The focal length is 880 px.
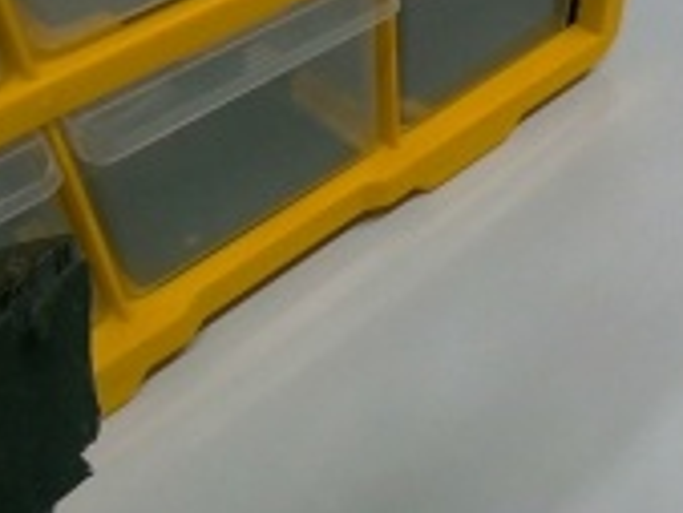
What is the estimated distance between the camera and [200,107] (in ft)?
0.840

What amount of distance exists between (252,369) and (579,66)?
20.4 centimetres

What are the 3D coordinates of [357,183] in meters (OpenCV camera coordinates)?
(0.007, -0.028, 0.333)

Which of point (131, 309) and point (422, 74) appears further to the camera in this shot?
point (422, 74)

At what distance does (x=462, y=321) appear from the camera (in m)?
0.315

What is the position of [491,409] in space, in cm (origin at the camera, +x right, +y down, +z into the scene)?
(5.0, 5.1, 28.9)

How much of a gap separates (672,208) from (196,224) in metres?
0.190

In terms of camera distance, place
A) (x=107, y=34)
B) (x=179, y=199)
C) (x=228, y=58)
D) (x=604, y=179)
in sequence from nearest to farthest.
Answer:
(x=107, y=34), (x=228, y=58), (x=179, y=199), (x=604, y=179)

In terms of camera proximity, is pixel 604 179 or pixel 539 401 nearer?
pixel 539 401

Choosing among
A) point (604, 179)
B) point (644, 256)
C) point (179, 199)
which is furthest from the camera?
point (604, 179)

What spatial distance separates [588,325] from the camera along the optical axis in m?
0.310

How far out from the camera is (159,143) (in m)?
0.266

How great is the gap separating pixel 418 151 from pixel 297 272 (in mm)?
67

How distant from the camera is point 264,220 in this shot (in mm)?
322

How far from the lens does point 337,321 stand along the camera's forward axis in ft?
1.046

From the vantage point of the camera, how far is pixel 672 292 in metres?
0.317

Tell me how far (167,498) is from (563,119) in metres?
0.233

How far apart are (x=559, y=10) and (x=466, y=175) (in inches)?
3.50

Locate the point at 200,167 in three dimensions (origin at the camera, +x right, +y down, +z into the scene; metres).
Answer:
(-0.044, -0.028, 0.284)

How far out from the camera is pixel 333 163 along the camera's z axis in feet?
1.083

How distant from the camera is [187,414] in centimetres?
29.7

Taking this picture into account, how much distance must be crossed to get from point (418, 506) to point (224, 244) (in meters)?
0.113

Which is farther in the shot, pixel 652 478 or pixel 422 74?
pixel 422 74
